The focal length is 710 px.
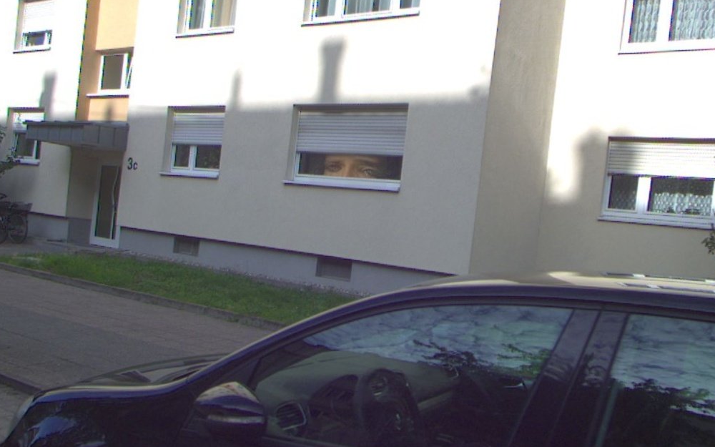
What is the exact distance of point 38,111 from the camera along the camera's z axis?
18.3 m

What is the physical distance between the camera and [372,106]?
12.1 meters

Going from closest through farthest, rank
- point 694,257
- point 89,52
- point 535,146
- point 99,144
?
1. point 694,257
2. point 535,146
3. point 99,144
4. point 89,52

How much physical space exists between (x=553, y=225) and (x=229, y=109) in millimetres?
6498

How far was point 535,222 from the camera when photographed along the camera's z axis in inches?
488

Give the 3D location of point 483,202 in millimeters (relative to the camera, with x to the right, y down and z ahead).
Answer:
(1929, -297, 10696)

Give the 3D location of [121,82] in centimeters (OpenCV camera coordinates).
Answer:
(-583, -334, 1801)

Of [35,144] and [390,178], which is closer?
[390,178]

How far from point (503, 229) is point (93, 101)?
10.8 meters

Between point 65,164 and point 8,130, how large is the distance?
290 centimetres

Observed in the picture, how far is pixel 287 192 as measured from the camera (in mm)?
12874

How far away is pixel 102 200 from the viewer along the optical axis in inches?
692

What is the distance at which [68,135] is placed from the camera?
1527 centimetres

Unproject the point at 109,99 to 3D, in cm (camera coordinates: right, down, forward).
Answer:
(-575, -276, 1686)

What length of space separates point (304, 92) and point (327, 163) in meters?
1.28

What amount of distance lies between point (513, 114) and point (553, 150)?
176 centimetres

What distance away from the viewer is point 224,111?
14.3 metres

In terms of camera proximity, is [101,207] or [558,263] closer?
[558,263]

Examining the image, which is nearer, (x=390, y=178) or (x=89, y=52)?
(x=390, y=178)

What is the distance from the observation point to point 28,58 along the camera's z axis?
18.4 meters

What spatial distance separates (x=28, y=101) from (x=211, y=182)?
23.5 ft

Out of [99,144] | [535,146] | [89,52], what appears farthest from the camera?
[89,52]

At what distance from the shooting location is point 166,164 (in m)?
15.1
